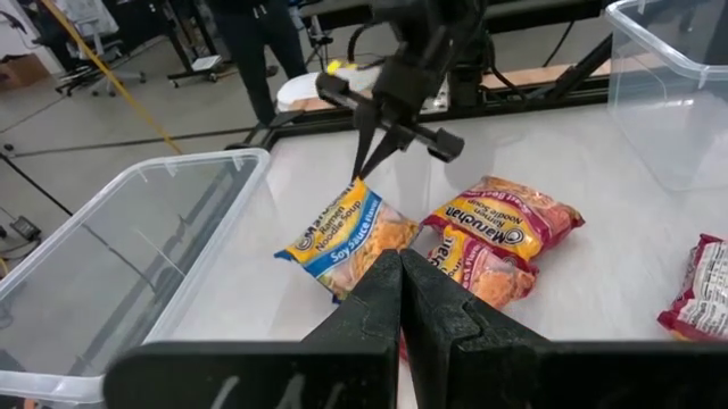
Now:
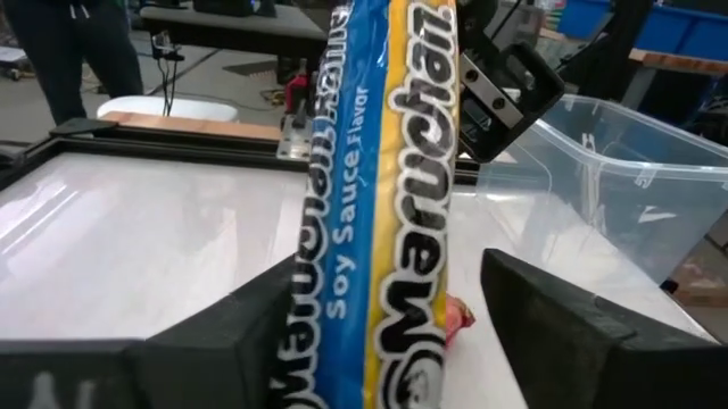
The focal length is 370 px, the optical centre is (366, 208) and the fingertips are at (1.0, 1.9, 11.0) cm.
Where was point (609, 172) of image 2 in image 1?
[715, 80]
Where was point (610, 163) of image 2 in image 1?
[712, 71]
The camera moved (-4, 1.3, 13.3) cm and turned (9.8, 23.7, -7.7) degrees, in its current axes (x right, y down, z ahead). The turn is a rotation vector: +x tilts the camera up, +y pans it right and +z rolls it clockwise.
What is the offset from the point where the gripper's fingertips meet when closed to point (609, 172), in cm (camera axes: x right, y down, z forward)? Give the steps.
Match in image 1: (715, 80)
Lens distortion: small
With the camera's turn undone = (715, 80) rotated by (-9.8, -23.7, 7.7) degrees = (499, 195)
Shift in x = 499 - 609 = -110 px
Pixels from centre = 499 - 366 = 133 px
Depth = (focal length * move right - pixels from centre * move ahead) / shift = (370 * (-4) - 133 * 13.3) / (-110) = (-1480 - 1768.9) / (-110) = -3248.9 / (-110) = 29.5 cm
Right of the camera ~ 19.6 cm
Down from the camera ~ -2.9 cm
Offset = (right, down, depth) - fingertips = (19.6, -2.9, 29.5) - (1.0, 1.9, 11.0) = (18.6, -4.8, 18.5) cm
Between the fingers? no
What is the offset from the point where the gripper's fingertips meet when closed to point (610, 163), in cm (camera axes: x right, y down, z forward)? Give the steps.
Match in image 1: (712, 71)
Lens distortion: small
With the camera's turn undone = (712, 71) rotated by (-9.8, -23.7, 7.7) degrees = (497, 188)
Shift in x = 497 - 610 = -113 px
Pixels from centre = 497 - 366 = 131 px
Depth = (focal length * move right - pixels from centre * move ahead) / shift = (370 * (-4) - 131 * 13.3) / (-113) = (-1480 - 1742.3) / (-113) = -3222.3 / (-113) = 28.5 cm
Right of the camera ~ 19.0 cm
Down from the camera ~ -3.5 cm
Offset = (right, down, depth) - fingertips = (19.0, -3.5, 28.5) - (1.0, 1.9, 11.0) = (18.0, -5.4, 17.5) cm
Between the fingers? no
